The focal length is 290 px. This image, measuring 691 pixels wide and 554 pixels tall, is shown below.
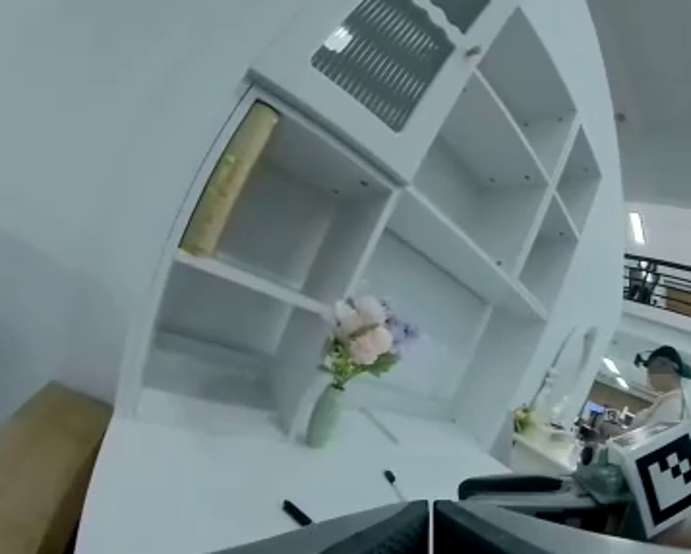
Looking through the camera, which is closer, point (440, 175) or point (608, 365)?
point (440, 175)

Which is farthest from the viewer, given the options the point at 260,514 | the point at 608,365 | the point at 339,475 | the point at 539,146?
the point at 608,365

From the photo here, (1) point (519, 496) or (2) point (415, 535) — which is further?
(1) point (519, 496)

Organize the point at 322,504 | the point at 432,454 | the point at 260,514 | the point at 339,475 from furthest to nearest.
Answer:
the point at 432,454 → the point at 339,475 → the point at 322,504 → the point at 260,514

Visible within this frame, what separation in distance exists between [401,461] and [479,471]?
0.280m

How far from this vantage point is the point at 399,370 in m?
0.907

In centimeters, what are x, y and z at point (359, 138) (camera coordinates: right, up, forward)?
(1.4, 22.3, 48.1)

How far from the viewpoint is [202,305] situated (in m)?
0.660

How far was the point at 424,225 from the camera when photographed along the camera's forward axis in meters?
0.668

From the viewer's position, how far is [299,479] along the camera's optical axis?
15.58 inches

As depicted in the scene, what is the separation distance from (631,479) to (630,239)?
6.283 m

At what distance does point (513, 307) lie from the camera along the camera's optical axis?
2.982ft

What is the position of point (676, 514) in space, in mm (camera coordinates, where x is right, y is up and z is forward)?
(210, -142, 66)

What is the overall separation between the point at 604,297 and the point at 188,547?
2.479 meters

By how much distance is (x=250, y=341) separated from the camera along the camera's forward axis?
707 millimetres

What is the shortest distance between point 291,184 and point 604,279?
210.4 cm

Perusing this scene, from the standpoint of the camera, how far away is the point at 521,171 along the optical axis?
77.6cm

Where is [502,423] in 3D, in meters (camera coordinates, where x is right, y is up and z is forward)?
(0.537, -0.499, 0.826)

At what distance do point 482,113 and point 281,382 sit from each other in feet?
2.600

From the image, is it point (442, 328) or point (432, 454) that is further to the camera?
point (442, 328)

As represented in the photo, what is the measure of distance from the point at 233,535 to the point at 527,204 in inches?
39.22

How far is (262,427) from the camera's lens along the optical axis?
51.6cm

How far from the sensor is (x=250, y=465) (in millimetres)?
393
